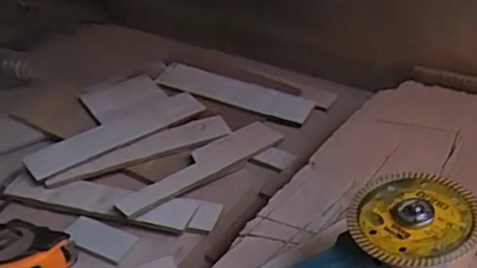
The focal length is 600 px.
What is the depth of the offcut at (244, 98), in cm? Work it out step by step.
Endpoints: (162, 72), (310, 114)
Actual size ~ 22.5 cm
Size in the image = sqrt((310 - 162)**2 + (114 - 72)**2) = 154 px
Depth = focal length * actual size / size in the image = 600 * 22.5 / 154 = 87.7 cm
